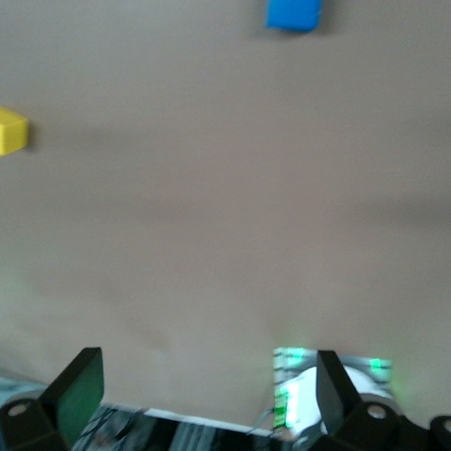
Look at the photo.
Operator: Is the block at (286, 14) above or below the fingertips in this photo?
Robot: Above
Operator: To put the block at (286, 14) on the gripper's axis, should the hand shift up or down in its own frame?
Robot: Up
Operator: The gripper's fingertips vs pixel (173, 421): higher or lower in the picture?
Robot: Higher
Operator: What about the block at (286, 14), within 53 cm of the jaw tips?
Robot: Yes
